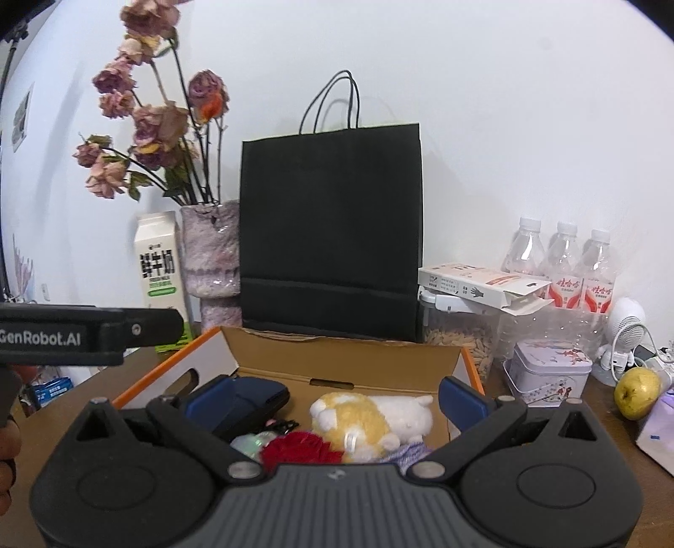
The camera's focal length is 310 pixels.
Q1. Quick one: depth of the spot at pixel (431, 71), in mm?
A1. 367 millimetres

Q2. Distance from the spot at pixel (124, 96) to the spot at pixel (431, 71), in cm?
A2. 50.1 centimetres

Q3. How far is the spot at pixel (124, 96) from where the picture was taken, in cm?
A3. 34.4 centimetres

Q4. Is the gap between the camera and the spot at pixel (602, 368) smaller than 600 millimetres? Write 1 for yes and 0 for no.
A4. 1

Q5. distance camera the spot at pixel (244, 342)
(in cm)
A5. 42.0 centimetres

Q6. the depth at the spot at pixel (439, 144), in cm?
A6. 40.6 centimetres

